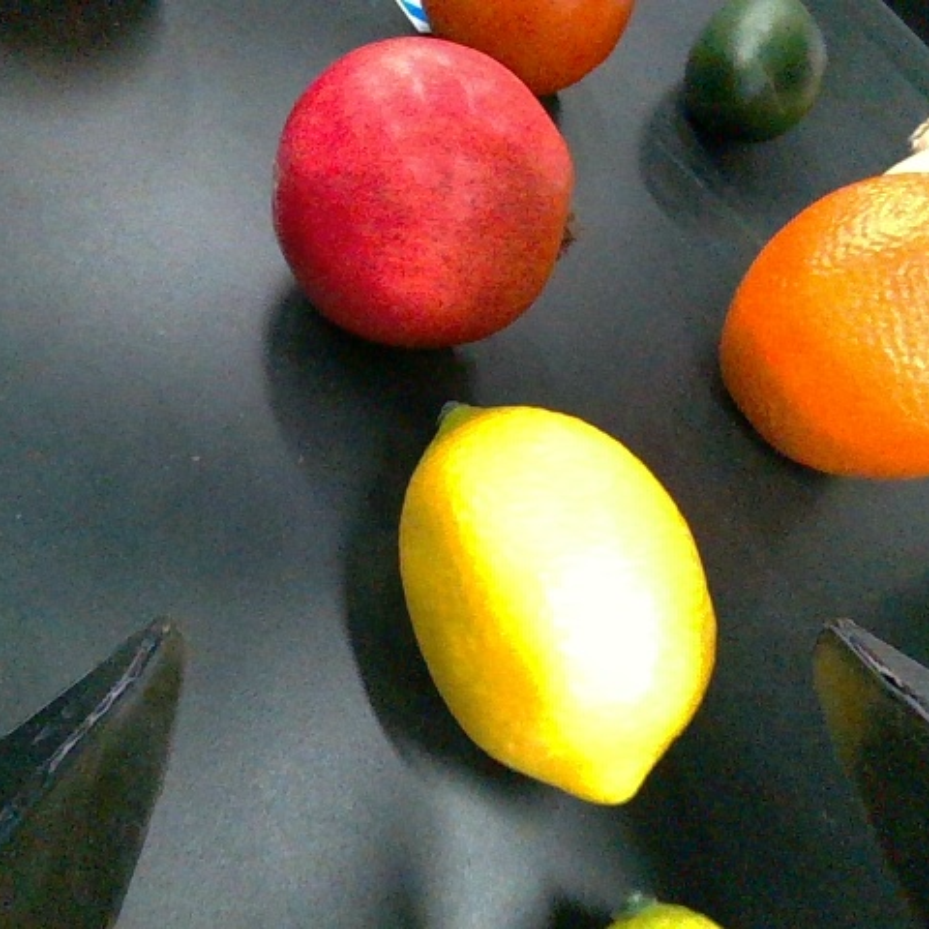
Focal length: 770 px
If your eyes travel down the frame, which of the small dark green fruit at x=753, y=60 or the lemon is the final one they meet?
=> the lemon
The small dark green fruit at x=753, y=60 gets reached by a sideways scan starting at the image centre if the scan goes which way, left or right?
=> right
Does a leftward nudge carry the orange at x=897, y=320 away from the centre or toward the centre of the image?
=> toward the centre
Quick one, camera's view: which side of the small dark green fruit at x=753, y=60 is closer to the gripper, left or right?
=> left
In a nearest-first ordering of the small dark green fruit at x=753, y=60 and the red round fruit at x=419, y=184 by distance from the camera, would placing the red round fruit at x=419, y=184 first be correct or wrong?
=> correct
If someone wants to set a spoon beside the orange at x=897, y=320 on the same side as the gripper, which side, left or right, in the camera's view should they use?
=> left
